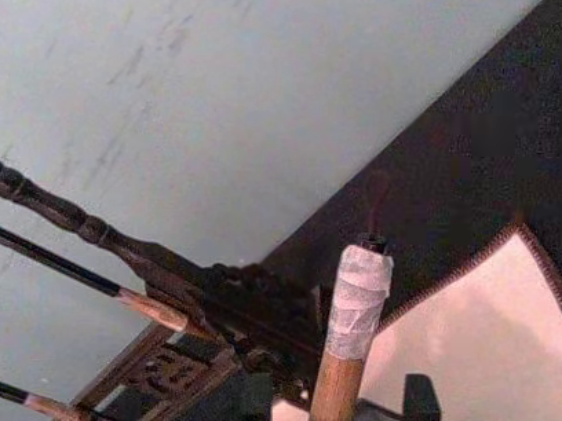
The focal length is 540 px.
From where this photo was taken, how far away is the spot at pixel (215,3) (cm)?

35.1

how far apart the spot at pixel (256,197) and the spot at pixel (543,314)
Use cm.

26.6

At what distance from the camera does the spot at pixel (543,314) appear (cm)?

22.5

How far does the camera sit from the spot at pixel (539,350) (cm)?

21.8

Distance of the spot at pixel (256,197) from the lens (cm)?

44.9

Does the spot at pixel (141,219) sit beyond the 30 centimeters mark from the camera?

yes

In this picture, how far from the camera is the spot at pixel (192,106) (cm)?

39.7

